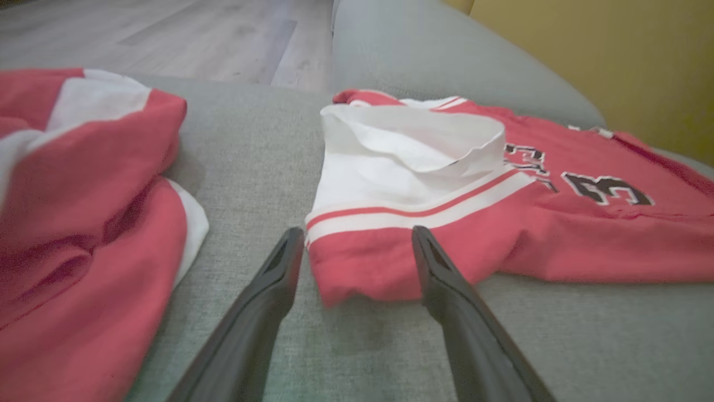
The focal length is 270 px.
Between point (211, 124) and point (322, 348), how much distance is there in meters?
0.18

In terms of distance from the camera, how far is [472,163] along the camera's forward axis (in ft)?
0.55

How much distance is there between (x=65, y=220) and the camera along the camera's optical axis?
9.8 cm

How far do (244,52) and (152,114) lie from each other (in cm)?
145.4

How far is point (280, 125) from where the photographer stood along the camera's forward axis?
0.22m

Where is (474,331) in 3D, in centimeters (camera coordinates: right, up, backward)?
(2.8, -2.8, -6.4)

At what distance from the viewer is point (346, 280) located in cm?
10.7

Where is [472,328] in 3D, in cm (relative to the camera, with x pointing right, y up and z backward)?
(2.8, -2.8, -6.5)

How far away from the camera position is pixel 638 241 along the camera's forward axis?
0.18 metres

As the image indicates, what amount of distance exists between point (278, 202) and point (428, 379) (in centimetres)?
11.6

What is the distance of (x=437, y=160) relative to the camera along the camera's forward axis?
0.17 metres

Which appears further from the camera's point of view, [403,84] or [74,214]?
[403,84]

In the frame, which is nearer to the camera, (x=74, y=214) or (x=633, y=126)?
(x=74, y=214)

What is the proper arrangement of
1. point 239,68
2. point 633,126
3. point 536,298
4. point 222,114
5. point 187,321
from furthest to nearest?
point 239,68
point 633,126
point 222,114
point 536,298
point 187,321

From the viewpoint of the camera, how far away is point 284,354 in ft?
0.35

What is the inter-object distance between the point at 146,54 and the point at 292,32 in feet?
2.85

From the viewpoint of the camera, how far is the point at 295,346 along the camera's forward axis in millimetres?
110

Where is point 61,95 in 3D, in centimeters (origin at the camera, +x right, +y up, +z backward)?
(-14.6, 5.8, -12.6)

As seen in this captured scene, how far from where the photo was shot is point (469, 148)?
17.5 centimetres

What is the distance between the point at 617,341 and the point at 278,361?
169 mm

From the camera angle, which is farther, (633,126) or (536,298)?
(633,126)

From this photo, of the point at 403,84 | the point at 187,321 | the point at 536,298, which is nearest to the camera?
the point at 187,321

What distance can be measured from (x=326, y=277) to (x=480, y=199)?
10.6 cm
